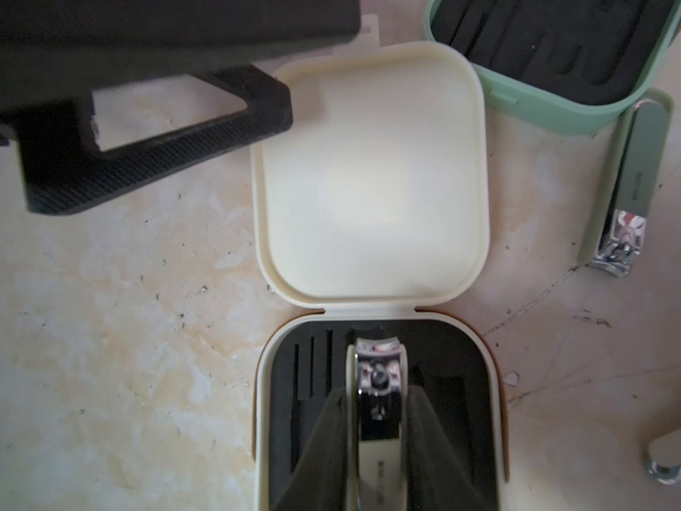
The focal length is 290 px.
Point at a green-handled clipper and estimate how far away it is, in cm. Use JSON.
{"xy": [614, 236], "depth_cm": 12.2}
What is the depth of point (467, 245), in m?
0.135
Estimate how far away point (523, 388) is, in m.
0.132
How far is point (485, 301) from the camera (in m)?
0.139
